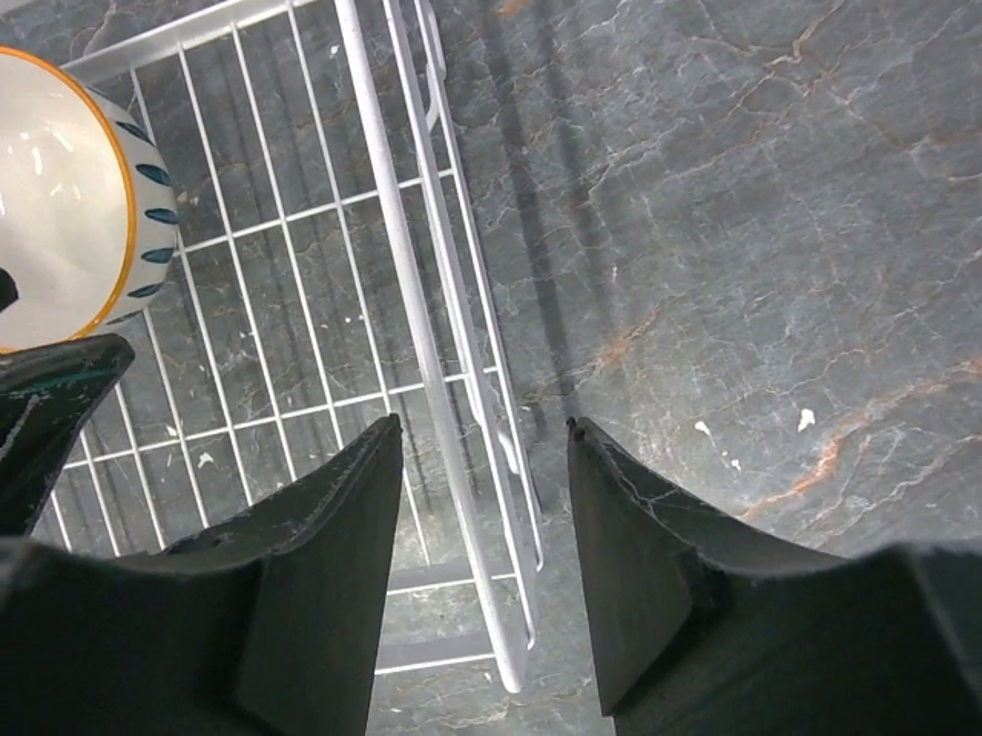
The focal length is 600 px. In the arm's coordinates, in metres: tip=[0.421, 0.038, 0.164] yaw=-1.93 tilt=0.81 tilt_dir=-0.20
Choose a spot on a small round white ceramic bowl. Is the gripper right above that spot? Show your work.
Small round white ceramic bowl: at (86, 198)
Spot straight below the gripper: (536, 376)
Offset right in the picture ≈ -0.162 m
Offset up in the picture ≈ 0.075 m
Picture right, in the arm's axes = (cos(yaw), sin(yaw)) = (cos(-1.93), sin(-1.93)) = (-0.352, -0.936)
Picture up, in the arm's axes = (-sin(yaw), cos(yaw)) = (0.936, -0.352)
Move = offset right × picture right + offset up × picture up = -0.162 × (-0.352, -0.936) + 0.075 × (0.936, -0.352) = (0.127, 0.125) m
Target = tip + move = (0.421, 0.038) + (0.127, 0.125) = (0.548, 0.163) m
Distance to move = √(0.127² + 0.125²) = 0.178 m
Lined up (within 0.02 m)? 0.178 ≥ 0.02, so no
